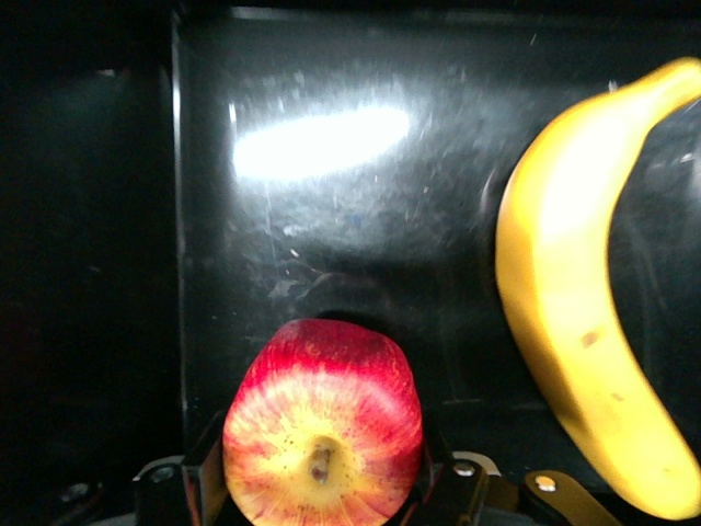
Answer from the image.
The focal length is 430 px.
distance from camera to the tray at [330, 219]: 19 centimetres
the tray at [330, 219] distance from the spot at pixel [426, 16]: 9 centimetres
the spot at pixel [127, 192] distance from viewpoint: 16 centimetres
